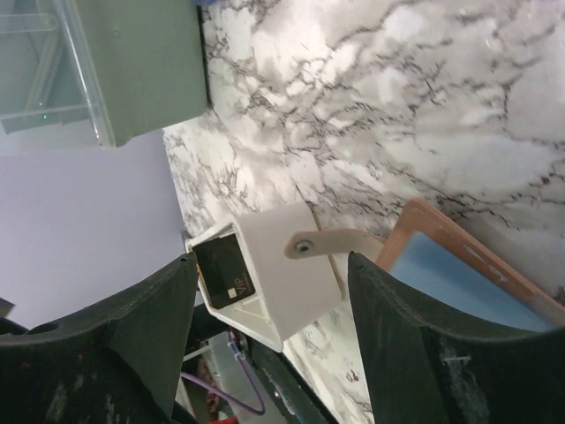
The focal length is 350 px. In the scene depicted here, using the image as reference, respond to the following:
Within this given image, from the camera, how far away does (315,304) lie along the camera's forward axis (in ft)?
0.781

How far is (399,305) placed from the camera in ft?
0.283

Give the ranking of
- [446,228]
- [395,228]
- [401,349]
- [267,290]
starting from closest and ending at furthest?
[401,349] < [446,228] < [395,228] < [267,290]

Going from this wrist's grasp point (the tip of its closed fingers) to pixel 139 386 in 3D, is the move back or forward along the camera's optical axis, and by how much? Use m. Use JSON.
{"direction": "back", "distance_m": 0.060}

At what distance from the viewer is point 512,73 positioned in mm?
116

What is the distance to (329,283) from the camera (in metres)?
0.248

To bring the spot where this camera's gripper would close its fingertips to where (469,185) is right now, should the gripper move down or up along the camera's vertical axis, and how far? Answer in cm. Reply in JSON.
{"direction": "up", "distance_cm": 3.2}

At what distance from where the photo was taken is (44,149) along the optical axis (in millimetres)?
322

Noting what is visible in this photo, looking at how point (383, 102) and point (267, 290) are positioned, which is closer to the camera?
point (383, 102)

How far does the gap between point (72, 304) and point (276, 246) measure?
0.741 m

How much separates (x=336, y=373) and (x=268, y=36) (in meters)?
0.284

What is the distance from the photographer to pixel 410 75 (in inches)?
5.95

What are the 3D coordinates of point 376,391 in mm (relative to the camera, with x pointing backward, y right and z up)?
(-101, 27, -52)

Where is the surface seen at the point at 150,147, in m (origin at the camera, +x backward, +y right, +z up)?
(-0.742, -0.290, 0.143)

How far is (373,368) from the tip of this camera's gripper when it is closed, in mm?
62

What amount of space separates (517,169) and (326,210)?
13.4 cm

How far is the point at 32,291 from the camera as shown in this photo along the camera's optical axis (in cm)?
72.0

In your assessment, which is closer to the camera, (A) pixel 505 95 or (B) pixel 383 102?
(A) pixel 505 95

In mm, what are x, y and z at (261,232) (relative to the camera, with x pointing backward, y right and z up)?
(-226, -15, -12)

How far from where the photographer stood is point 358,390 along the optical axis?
0.286 meters

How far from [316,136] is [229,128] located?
16.0 centimetres

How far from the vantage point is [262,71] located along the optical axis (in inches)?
10.41

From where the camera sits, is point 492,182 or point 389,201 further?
point 389,201

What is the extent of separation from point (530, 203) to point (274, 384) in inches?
18.59

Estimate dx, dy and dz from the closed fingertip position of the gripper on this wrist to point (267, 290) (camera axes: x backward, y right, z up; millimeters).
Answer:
(-69, -6, -28)

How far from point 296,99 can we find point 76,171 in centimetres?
62.2

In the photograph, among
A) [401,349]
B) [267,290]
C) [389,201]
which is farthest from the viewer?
[267,290]
